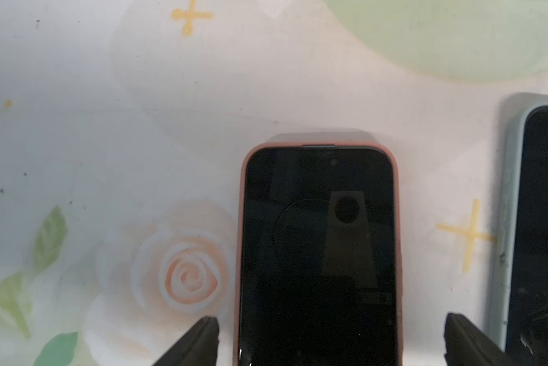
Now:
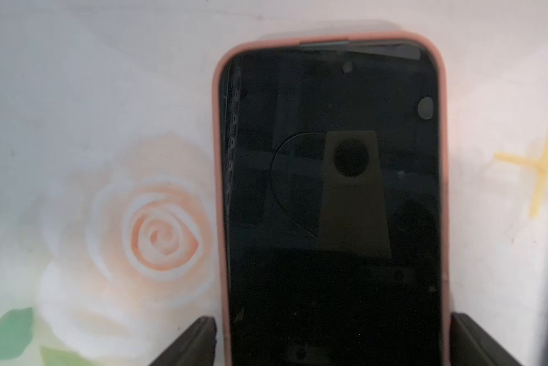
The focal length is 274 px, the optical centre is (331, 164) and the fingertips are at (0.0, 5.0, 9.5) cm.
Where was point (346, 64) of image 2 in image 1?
[332, 160]
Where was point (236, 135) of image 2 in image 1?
[254, 203]
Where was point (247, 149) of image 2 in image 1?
[261, 214]
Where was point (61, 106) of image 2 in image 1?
[126, 175]
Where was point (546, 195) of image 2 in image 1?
[474, 255]
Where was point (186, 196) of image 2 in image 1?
[212, 245]
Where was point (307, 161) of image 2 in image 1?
[303, 224]
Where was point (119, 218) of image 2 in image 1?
[159, 261]
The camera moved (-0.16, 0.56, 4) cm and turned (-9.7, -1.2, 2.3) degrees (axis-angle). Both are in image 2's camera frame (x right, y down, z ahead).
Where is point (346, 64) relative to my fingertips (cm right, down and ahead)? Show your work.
In image 1: (332, 160)
Lens distortion: small, but non-square pixels can throw off triangulation
Depth ≈ 8.9 cm
Right of the camera ≈ 0.5 cm
Down from the camera ≈ -3.0 cm
Offset = (right, down, depth) − fingertips = (0.5, -3.0, 8.9) − (0.0, 5.0, 9.5) = (0.5, -8.0, -0.6) cm
Is that point where the fingertips would close? no
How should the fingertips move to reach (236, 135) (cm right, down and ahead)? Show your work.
In image 1: (254, 203)
Lens distortion: small
Corrected for the turn = (254, 203) rotated by (9.7, 1.2, -2.3) degrees = (262, 159)
Shift in x = 262 − 236 = 26 px
Pixels from centre = 262 − 331 = -69 px
Depth = (focal length × move right − pixels from centre × move ahead) ÷ shift = (274 × (-0.16) − (-69) × 4) ÷ 26 = (-43.84 − (-276)) ÷ 26 = 232.16 ÷ 26 = 8.9 cm
Right of the camera = (x − centre x) × depth ÷ focal length = (236 − 331) × 8.9 ÷ 274 = -3.1 cm
Down from the camera = (y − centre y) × depth ÷ focal length = (135 − 164) × 8.9 ÷ 274 = -0.9 cm
Offset = (right, down, depth) − fingertips = (-3.1, -0.9, 8.9) − (0.0, 5.0, 9.5) = (-3.1, -5.9, -0.6) cm
Is that point where the fingertips would close? no
